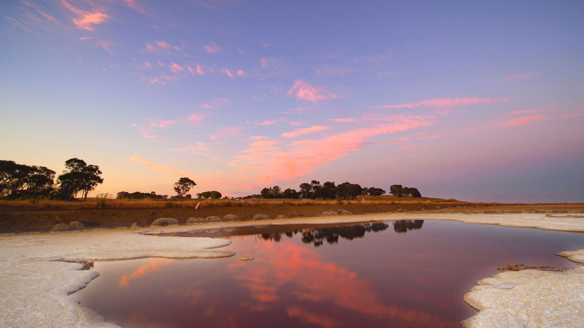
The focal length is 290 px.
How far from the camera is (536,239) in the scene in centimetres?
1825

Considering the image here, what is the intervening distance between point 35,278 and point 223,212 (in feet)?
95.7

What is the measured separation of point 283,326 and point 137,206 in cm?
3554

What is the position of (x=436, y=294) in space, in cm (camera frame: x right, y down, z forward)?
(484, 440, 896)

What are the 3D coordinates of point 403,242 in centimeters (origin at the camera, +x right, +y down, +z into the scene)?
(834, 586, 2039)

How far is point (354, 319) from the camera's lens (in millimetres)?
7383

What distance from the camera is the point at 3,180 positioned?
49698 mm

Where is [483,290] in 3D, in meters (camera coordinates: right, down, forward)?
(6.21, 4.13, 8.50)

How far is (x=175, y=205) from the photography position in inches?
1629

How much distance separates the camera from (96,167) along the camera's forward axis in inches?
2856

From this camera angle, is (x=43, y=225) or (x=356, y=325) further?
(x=43, y=225)

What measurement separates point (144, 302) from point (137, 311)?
0.78 m

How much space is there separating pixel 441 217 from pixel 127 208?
4159 centimetres

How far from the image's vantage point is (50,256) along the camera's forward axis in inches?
612

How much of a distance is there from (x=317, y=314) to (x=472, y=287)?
5691 mm

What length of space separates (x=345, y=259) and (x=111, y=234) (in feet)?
65.8

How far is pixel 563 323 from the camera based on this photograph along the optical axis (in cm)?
564

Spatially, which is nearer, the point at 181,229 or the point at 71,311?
the point at 71,311

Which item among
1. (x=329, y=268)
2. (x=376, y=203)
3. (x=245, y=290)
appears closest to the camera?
(x=245, y=290)

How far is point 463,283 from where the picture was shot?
9.87 meters

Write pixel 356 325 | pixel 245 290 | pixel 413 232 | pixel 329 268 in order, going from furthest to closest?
1. pixel 413 232
2. pixel 329 268
3. pixel 245 290
4. pixel 356 325

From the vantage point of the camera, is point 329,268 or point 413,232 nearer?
point 329,268

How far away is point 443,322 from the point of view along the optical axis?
6771 mm
